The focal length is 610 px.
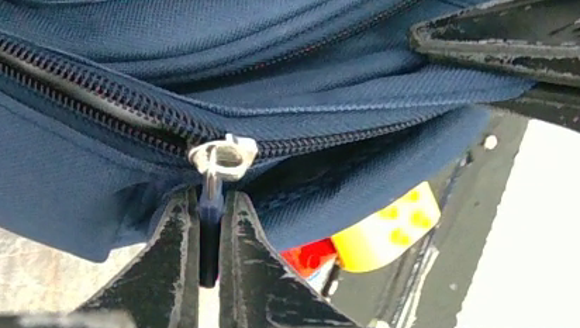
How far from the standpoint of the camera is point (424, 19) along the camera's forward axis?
0.584 feet

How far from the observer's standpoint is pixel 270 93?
158 mm

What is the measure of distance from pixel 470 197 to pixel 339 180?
0.320 m

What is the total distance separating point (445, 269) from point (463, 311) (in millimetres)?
37

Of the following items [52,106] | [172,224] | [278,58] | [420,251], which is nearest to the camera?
[172,224]

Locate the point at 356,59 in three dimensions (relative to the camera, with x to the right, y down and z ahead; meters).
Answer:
(0.018, -0.029, 0.170)

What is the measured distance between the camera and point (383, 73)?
0.169 m

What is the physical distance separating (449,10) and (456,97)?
0.040m

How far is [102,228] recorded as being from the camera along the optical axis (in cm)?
16.4

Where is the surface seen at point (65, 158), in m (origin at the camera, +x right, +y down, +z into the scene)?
(-0.057, -0.001, 0.148)

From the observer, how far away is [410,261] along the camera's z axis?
0.436 m

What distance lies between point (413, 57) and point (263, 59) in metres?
0.042

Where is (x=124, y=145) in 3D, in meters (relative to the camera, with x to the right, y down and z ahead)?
(-0.040, -0.004, 0.142)

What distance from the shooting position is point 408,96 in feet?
0.506

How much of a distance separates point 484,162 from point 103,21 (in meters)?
0.377

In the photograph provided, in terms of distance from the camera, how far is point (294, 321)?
0.075 meters

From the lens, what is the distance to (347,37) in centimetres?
17.0

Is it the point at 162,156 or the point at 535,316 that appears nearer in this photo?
the point at 162,156

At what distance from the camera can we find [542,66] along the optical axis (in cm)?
14.6

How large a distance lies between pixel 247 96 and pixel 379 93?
0.033 metres

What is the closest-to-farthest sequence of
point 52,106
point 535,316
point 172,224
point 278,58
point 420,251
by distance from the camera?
point 172,224, point 52,106, point 278,58, point 420,251, point 535,316

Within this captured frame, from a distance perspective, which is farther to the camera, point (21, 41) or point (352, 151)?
point (352, 151)

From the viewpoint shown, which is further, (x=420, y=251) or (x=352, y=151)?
(x=420, y=251)
